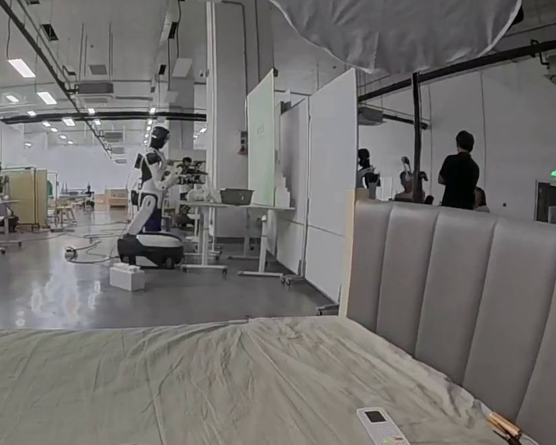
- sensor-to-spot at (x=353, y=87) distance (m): 2.71
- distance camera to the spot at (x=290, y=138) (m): 4.12
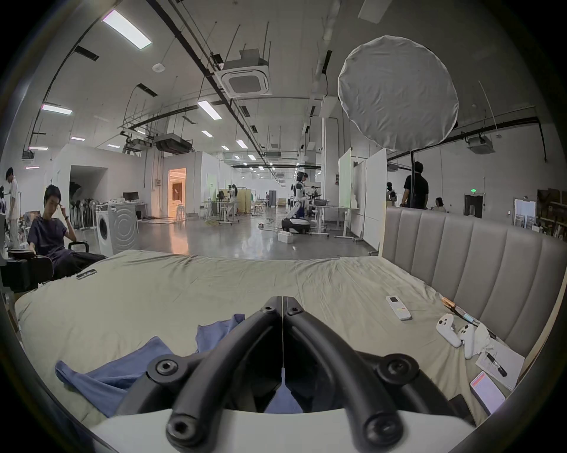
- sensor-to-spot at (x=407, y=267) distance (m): 0.74
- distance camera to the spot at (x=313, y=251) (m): 2.81
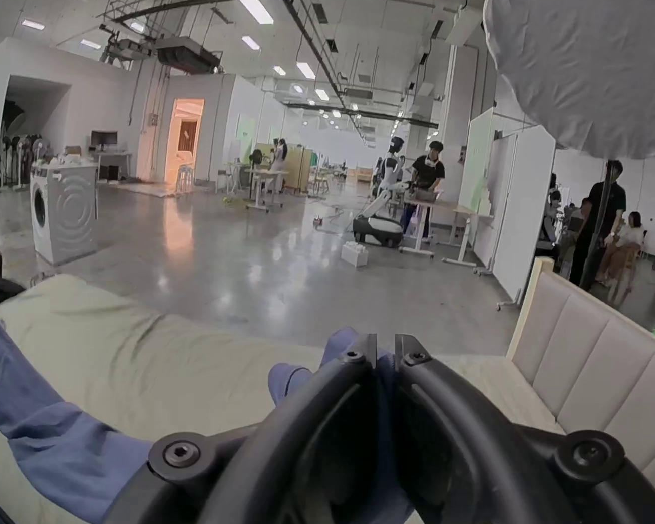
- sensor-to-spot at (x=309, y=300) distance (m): 2.28
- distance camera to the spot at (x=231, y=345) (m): 0.88
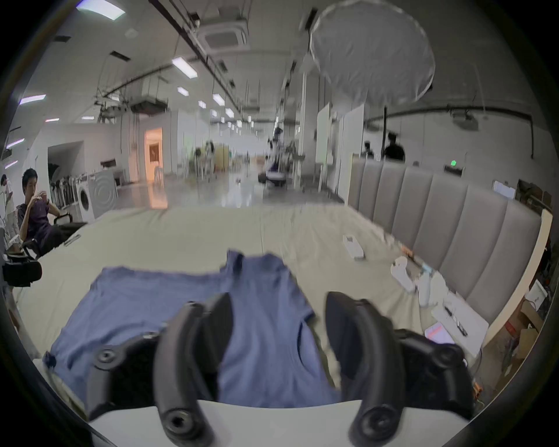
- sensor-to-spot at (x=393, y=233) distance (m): 0.67
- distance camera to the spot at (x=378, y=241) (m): 0.66
